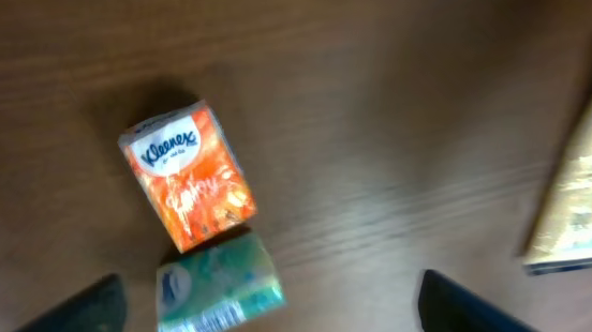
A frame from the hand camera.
Q: Check whether the barcode at x=201, y=327 sits less than 0.05 m away from the jaw tips.
A: nope
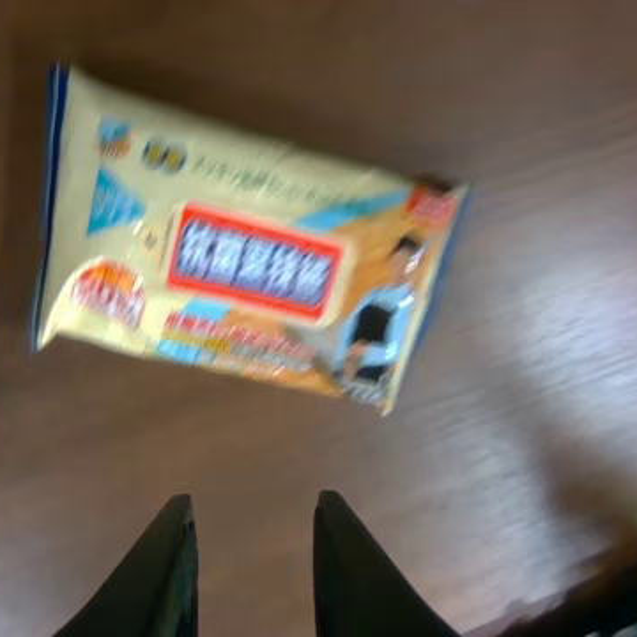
Q: Check whether the yellow printed packet at x=248, y=253 sits less than 0.09 m away from the jaw tips.
A: nope
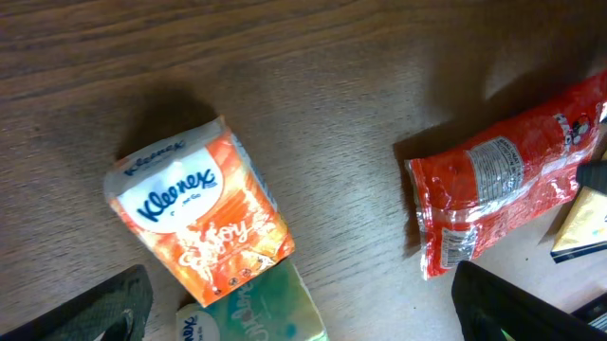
Q: Check whether the barcode at x=458, y=244 sits less than 0.1 m away from the jaw tips.
A: nope
